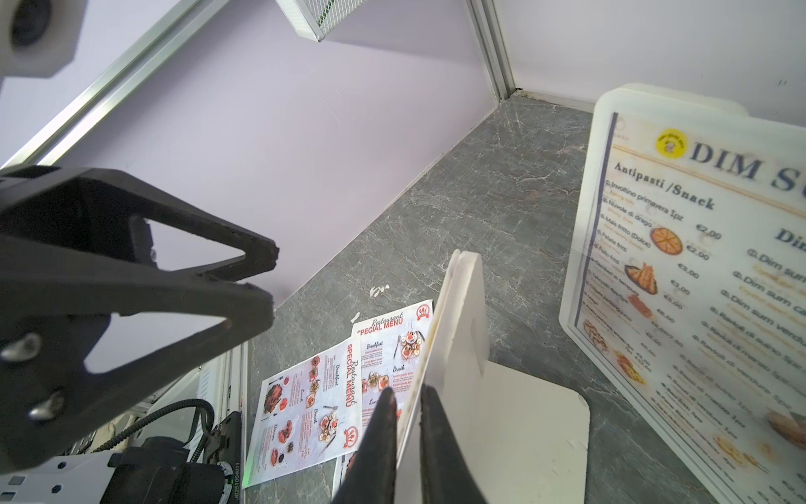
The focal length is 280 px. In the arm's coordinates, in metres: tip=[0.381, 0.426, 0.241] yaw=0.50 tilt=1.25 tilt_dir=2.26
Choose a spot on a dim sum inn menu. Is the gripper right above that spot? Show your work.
Dim sum inn menu: at (684, 313)
Going straight down, the gripper lands at: (539, 476)
Gap right in the picture ≈ 0.115 m
Gap up in the picture ≈ 0.051 m
Picture right, in the arm's axes = (cos(yaw), sin(yaw)) = (cos(0.50), sin(0.50)) = (0.878, 0.479)
Picture up, in the arm's axes = (-sin(yaw), cos(yaw)) = (-0.479, 0.878)
Move = gap right × picture right + gap up × picture up = 0.115 × (0.878, 0.479) + 0.051 × (-0.479, 0.878) = (0.077, 0.100) m
Target = tip + move = (0.381, 0.426) + (0.077, 0.100) = (0.458, 0.526) m
Distance to move = √(0.077² + 0.100²) = 0.126 m
Lined up (within 0.02 m)? 0.126 ≥ 0.02, so no
